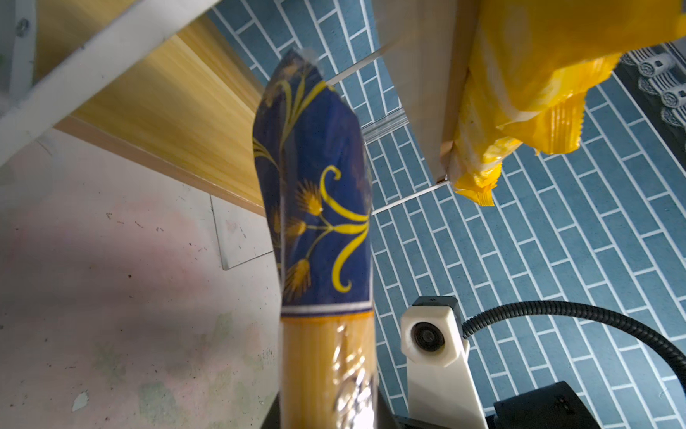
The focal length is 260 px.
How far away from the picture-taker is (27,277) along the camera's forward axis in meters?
0.185

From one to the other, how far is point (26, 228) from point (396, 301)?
678mm

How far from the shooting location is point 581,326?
57.8cm

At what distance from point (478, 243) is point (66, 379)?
739 millimetres

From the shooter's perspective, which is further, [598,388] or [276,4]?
[598,388]

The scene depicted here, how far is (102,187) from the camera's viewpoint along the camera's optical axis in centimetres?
26.7

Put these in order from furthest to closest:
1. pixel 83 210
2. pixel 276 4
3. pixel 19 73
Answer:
1. pixel 276 4
2. pixel 83 210
3. pixel 19 73

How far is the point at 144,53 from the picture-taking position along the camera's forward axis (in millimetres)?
92

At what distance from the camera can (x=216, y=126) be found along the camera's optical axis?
8.36 inches

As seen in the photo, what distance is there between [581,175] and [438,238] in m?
0.330

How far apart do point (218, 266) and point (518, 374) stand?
0.678m

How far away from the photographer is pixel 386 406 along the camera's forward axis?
0.074 meters

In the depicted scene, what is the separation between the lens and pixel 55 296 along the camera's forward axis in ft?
0.640

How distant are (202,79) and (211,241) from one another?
0.239 metres

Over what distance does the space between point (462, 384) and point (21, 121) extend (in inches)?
9.53

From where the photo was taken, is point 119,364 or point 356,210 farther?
point 119,364

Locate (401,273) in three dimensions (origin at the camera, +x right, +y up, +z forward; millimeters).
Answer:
(156, -153, 710)

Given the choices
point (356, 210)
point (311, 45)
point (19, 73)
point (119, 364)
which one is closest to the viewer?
point (356, 210)

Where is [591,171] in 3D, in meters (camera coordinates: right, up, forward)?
(0.554, 0.088, 0.630)

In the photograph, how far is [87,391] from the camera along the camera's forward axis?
189 mm

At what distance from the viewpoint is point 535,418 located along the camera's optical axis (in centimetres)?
19.2

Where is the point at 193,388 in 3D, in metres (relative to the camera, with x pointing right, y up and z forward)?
(-0.169, -0.184, 0.272)

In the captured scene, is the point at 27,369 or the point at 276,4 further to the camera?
the point at 276,4
